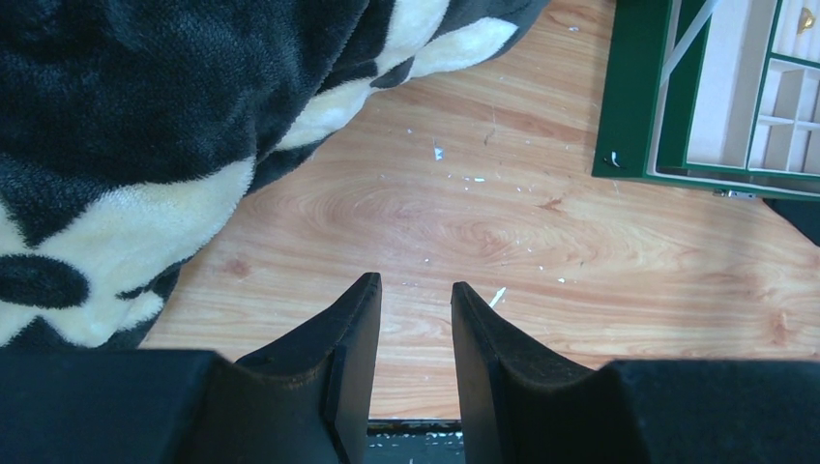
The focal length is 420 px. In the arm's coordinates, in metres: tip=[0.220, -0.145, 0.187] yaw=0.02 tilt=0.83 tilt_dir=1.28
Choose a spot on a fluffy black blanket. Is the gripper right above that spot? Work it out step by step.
Fluffy black blanket: pixel (175, 99)
Going straight down, the gripper lands at: (344, 237)
Error right in the picture ≈ -0.075 m
Error up in the picture ≈ 0.060 m
Picture right, in the arm's axes = (cos(yaw), sin(yaw)) = (cos(0.02), sin(0.02)) = (1.000, 0.020)
Picture up, in the arm's axes = (-sin(yaw), cos(yaw)) = (-0.020, 1.000)
Move = error right × picture right + error up × picture up = -0.075 × (1.000, 0.020) + 0.060 × (-0.020, 1.000) = (-0.076, 0.058) m
Target = tip + move = (0.220, -0.145) + (-0.076, 0.058) = (0.144, -0.087) m
Length of the move = √((-0.076)² + 0.058²) = 0.096 m
Lined up (within 0.02 m)? 0.096 ≥ 0.02, so no
